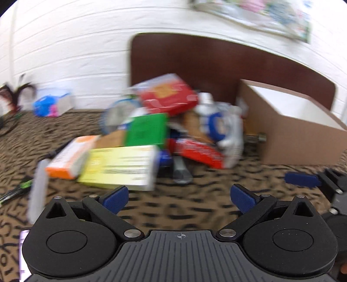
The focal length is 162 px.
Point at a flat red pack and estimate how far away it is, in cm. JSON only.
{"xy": [199, 152], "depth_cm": 28.4}
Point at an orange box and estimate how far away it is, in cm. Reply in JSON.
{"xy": [71, 155], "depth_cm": 24.5}
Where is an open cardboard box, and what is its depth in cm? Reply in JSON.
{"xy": [299, 138], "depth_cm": 26.9}
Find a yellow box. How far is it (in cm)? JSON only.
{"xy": [121, 167], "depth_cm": 22.2}
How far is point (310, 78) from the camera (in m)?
0.429
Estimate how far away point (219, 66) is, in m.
0.447
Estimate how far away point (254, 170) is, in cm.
29.3
